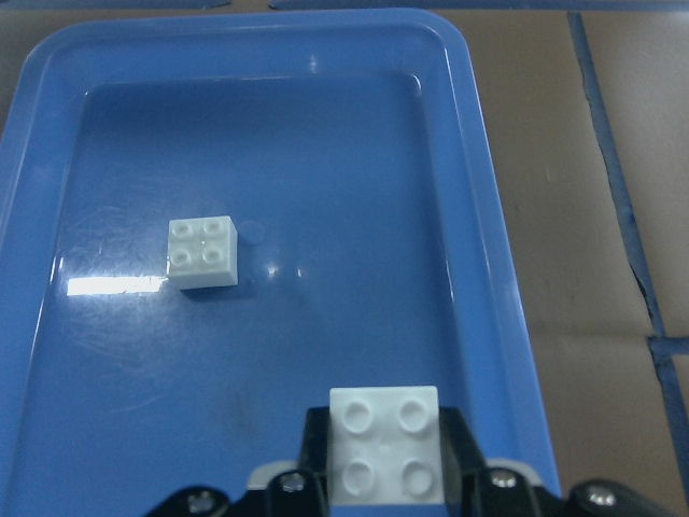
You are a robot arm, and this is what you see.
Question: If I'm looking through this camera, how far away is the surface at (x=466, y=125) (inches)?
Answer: 10.6 in.

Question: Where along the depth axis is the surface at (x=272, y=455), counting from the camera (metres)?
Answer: 0.231 m.

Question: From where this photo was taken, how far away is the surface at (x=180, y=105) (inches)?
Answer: 12.5 in.

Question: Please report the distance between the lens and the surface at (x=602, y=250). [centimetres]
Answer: 27.4 cm.

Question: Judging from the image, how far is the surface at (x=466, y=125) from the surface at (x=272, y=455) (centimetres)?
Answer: 19.5 cm.

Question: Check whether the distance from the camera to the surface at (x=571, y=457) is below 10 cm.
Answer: No.

